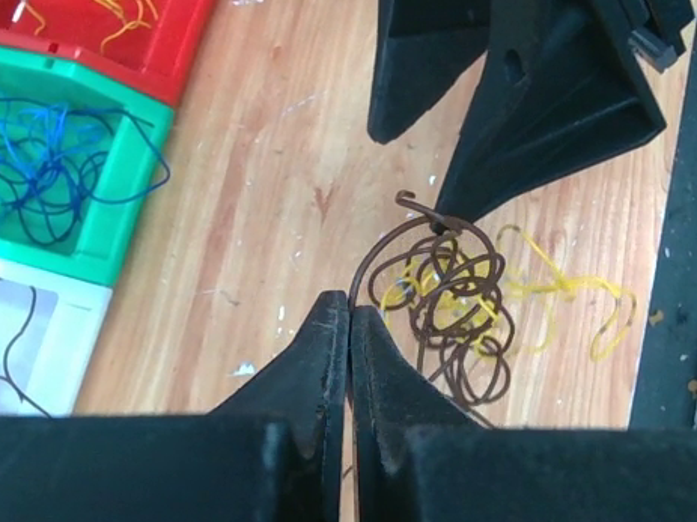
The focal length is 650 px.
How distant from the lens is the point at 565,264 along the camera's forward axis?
38.2 centimetres

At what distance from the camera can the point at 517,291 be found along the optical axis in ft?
1.264

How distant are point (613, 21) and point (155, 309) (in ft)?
1.140

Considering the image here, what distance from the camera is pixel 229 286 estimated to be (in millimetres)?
420

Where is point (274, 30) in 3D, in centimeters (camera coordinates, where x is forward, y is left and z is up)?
(44.2, 5.1, 15.9)

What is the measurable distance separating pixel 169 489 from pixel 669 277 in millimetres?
396

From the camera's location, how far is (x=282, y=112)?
43.2 cm

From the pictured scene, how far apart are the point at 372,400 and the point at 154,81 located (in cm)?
36.6

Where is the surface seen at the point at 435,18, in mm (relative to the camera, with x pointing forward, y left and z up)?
(220, -30, 84)

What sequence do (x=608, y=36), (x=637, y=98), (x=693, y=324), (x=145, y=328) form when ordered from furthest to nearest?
(x=145, y=328) > (x=693, y=324) > (x=637, y=98) > (x=608, y=36)

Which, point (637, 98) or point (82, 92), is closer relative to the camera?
point (637, 98)

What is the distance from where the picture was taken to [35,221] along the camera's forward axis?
1.473 ft

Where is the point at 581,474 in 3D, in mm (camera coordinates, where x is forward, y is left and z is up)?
(33, -12, -11)

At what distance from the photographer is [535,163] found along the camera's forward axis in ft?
0.691

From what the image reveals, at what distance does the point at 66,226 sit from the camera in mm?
444

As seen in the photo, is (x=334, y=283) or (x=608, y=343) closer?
(x=608, y=343)

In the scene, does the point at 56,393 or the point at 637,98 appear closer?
the point at 637,98

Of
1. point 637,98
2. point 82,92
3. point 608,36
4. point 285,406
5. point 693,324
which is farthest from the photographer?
point 82,92

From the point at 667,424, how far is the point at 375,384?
13.09 inches

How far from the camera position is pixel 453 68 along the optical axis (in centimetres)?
24.1

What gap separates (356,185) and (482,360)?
0.133m

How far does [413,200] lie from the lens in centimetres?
40.5

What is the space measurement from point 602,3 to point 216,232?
32.0cm
